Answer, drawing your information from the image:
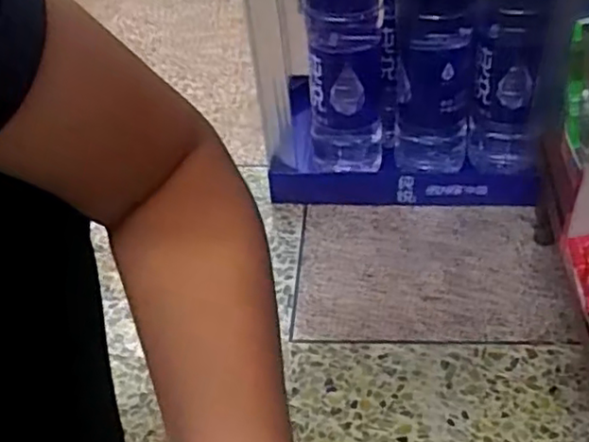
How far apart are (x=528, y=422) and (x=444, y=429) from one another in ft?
0.261

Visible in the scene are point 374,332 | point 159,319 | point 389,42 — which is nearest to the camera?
point 159,319

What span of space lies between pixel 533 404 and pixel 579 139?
0.832ft

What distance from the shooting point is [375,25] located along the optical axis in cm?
78.2

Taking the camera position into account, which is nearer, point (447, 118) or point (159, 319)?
point (159, 319)

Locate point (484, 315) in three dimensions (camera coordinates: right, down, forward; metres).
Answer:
(0.204, 0.102, 0.703)

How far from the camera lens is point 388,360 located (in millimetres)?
677

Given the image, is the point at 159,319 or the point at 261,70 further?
the point at 261,70

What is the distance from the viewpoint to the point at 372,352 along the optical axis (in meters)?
0.688

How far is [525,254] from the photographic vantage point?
75.9 centimetres

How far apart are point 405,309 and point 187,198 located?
18.25 inches

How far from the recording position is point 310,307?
738mm

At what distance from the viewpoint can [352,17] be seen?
2.483 feet

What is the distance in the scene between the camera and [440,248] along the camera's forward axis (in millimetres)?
780

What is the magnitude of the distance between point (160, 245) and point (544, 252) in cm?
56.5

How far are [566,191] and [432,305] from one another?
188 mm

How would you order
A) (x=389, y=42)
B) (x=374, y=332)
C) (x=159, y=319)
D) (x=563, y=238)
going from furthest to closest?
(x=389, y=42) → (x=374, y=332) → (x=563, y=238) → (x=159, y=319)

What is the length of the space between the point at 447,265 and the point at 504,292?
2.80 inches

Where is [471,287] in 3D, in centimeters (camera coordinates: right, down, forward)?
(19.8, 7.5, 73.4)

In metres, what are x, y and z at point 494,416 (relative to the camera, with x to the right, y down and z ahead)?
(0.191, 0.186, 0.616)

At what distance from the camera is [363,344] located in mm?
696

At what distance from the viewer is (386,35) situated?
2.580 feet

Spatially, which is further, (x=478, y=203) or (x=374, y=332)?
(x=478, y=203)
